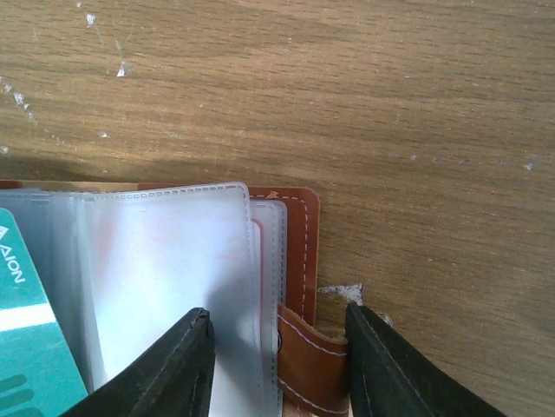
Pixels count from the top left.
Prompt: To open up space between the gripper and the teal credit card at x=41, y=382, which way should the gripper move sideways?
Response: right

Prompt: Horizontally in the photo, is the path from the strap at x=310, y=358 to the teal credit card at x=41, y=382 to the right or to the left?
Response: left

